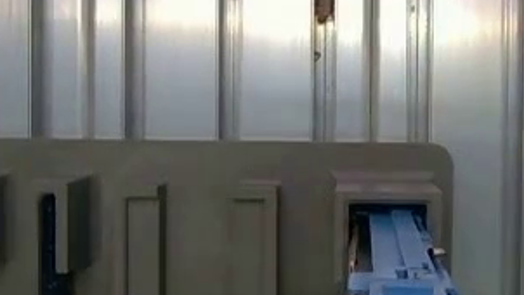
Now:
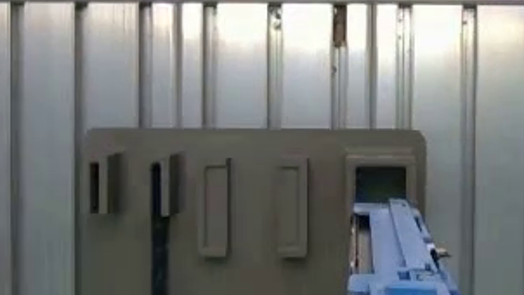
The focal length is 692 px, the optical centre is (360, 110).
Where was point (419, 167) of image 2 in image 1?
[443, 202]
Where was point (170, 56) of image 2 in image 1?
[78, 36]
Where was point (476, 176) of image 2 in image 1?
[523, 211]
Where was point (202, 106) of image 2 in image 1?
[124, 109]
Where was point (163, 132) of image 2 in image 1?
[66, 145]
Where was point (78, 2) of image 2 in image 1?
out of view
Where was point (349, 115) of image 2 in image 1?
[339, 123]
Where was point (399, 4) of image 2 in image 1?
out of view
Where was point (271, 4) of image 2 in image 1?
out of view
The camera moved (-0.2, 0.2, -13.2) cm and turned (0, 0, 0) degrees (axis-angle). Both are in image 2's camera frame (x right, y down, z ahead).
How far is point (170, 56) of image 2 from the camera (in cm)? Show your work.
Match in image 1: (78, 36)
Lens distortion: small
Without the rotation = (78, 36) rotated by (0, 0, 0) degrees = (78, 36)
Shift in x = 78 − 170 = -92 px
Pixels from centre = 78 − 360 = -282 px
Depth = (focal length × move right − pixels from centre × move ahead) ÷ shift = (692 × (-0.2) − (-282) × (-13.2)) ÷ (-92) = (-138.4 − 3722.4) ÷ (-92) = -3860.8 ÷ (-92) = 42.0 cm
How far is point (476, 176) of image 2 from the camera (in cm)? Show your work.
Match in image 1: (523, 211)
Lens distortion: small
Without the rotation = (523, 211) rotated by (0, 0, 0) degrees = (523, 211)
Shift in x = 523 − 476 = 47 px
Pixels from centre = 523 − 360 = 163 px
Depth = (focal length × move right − pixels from centre × move ahead) ÷ shift = (692 × (-0.2) − 163 × (-13.2)) ÷ 47 = (-138.4 − (-2151.6)) ÷ 47 = 2013.2 ÷ 47 = 42.8 cm
